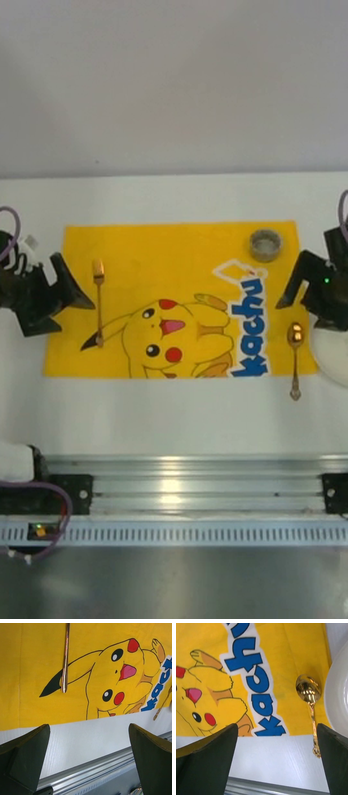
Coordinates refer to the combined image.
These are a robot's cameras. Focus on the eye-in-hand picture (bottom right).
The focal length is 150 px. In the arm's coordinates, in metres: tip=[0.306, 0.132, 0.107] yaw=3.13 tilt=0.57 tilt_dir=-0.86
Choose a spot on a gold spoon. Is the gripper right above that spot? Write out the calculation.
Gold spoon: pixel (310, 695)
Going straight down, the gripper lands at: (298, 697)
Offset right in the image ≈ 0.017 m
Offset up in the image ≈ 0.006 m
Image right, in the arm's axes = (cos(yaw), sin(yaw)) = (cos(3.13), sin(3.13)) = (-1.000, 0.012)
Image up, in the arm's axes = (-sin(yaw), cos(yaw)) = (-0.012, -1.000)
Move = offset right × image right + offset up × image up = 0.017 × (-1.000, 0.012) + 0.006 × (-0.012, -1.000) = (-0.017, -0.006) m
Target = tip + move = (0.306, 0.132) + (-0.017, -0.006) = (0.289, 0.126) m
Distance to move = √((-0.017)² + (-0.006)²) = 0.018 m
Lined up (within 0.02 m)? 0.018 < 0.02, so yes
